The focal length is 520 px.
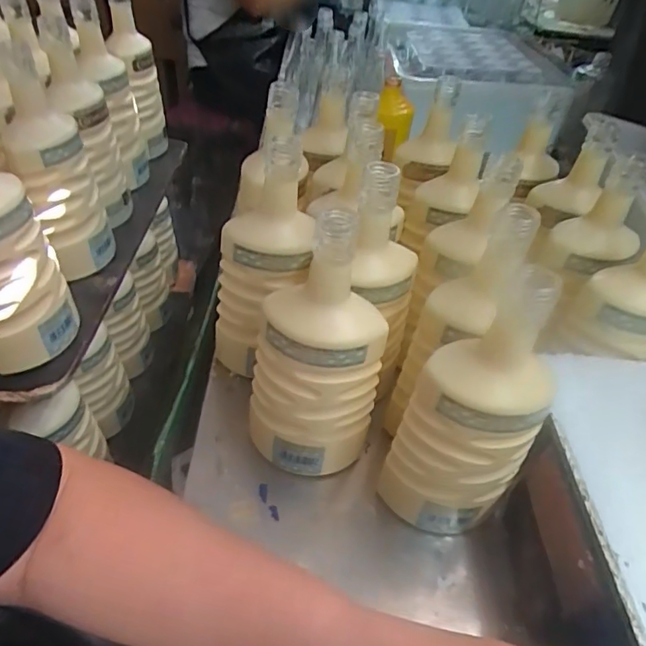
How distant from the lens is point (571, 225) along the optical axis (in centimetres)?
53.6

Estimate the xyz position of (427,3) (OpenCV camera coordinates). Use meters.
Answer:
(0.206, -0.628, 1.019)

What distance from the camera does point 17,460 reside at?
1.015 ft

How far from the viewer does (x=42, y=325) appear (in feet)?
1.624

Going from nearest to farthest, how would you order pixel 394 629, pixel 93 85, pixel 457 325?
1. pixel 394 629
2. pixel 457 325
3. pixel 93 85

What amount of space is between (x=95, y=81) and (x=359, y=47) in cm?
39.0

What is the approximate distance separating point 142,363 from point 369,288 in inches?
20.50

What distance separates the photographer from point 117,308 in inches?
29.52

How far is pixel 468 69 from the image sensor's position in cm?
94.4

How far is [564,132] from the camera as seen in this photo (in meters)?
0.930

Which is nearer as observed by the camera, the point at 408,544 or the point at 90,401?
the point at 408,544

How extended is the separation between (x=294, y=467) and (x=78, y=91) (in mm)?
472

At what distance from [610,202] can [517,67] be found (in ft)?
1.962

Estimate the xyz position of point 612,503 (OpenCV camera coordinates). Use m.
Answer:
(0.200, 0.125, 0.358)

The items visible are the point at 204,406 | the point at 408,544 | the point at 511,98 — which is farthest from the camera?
the point at 511,98

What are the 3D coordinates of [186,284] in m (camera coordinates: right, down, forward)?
(-0.278, -0.077, 1.054)

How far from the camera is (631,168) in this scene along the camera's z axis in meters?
0.472

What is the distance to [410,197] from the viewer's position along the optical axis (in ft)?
2.077

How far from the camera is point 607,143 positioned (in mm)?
529

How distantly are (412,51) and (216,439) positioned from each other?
89.3cm

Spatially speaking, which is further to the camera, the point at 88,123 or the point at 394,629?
the point at 88,123

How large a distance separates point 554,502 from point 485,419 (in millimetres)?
95
